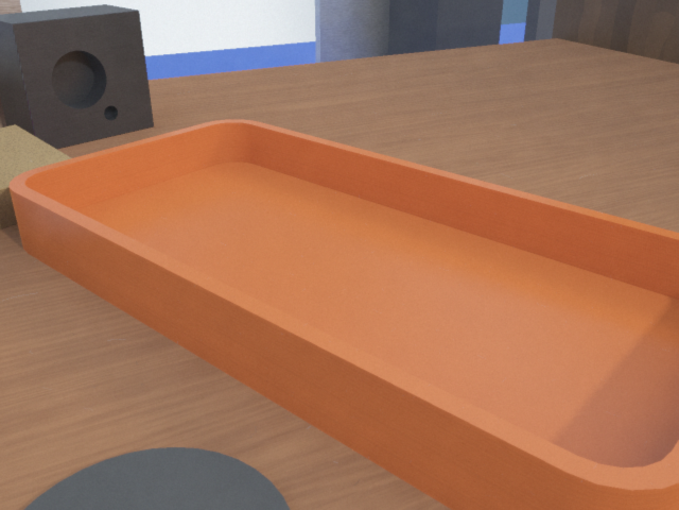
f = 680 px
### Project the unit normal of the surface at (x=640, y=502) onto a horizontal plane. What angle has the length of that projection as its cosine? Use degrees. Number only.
0

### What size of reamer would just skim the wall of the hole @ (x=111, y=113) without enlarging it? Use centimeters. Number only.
1.3

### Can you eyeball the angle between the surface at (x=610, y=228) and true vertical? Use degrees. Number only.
0

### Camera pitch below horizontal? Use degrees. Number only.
27

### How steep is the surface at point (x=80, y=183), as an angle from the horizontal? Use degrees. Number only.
90

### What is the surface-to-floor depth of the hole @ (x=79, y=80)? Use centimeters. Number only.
2.3

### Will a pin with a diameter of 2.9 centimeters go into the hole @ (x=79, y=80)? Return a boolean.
True

